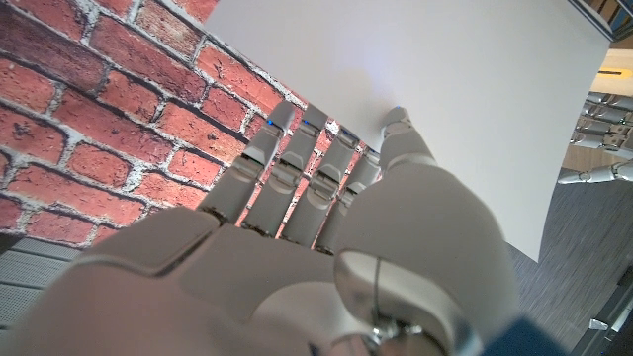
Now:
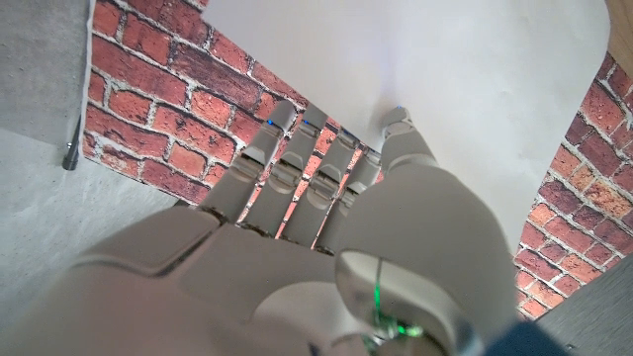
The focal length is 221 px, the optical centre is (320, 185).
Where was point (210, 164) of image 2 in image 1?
[18, 165]
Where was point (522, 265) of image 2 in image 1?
hidden
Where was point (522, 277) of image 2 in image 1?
hidden
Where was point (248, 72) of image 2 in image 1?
[83, 40]
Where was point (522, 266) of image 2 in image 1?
hidden
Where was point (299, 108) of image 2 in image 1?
[167, 95]
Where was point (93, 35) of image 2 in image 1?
out of view
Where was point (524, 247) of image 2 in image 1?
hidden
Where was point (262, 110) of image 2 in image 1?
[111, 93]
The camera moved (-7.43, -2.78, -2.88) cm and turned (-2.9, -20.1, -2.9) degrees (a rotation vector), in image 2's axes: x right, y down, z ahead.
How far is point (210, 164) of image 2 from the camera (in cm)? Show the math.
In image 1: (18, 165)
Lens distortion: small
Without the rotation = (18, 165) rotated by (2.9, 20.1, 2.9) degrees = (173, 152)
Disparity in x = 173 - 210 = -37 px
Pixels from centre = 173 - 320 = -147 px
Depth = (focal length · move right - pixels from centre · move ahead) / disparity = (221 · (-7.43) - (-147) · (-2.88)) / (-37) = (-1642.03 - 423.36) / (-37) = -2065.39 / (-37) = 55.8 cm
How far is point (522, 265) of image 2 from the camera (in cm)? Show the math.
In image 1: hidden, so can't triangulate
Depth by eye ≈ 76.8 cm
